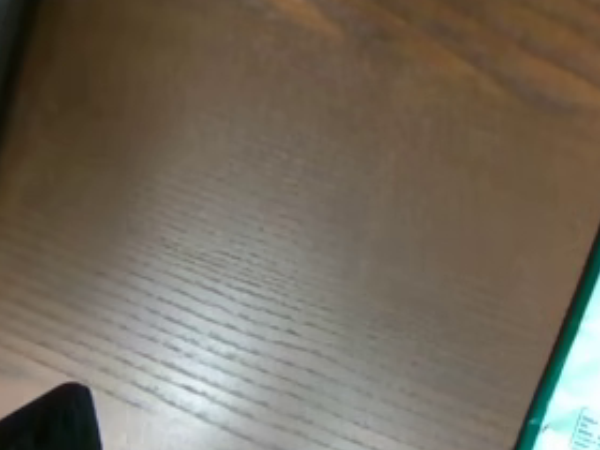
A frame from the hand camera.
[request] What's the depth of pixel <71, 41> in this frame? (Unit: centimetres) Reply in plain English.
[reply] The camera is separated from pixel <71, 41> by 29.5 centimeters.
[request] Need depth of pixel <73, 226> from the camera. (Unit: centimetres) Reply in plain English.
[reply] The depth at pixel <73, 226> is 30.8 centimeters.
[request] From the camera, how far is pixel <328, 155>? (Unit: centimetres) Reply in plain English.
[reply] The range from the camera to pixel <328, 155> is 29.5 centimeters.
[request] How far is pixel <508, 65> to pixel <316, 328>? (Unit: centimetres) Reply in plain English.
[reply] The straight-line distance between pixel <508, 65> and pixel <316, 328> is 14.0 centimeters.
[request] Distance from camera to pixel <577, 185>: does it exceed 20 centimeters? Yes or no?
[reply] Yes
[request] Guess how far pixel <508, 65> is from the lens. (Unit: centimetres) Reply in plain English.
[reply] Pixel <508, 65> sits 28.4 centimeters from the camera.
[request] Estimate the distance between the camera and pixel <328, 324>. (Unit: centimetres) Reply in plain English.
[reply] Pixel <328, 324> is at a depth of 30.7 centimeters.
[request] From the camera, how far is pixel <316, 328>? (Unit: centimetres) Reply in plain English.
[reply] The camera sees pixel <316, 328> at a depth of 30.8 centimeters.
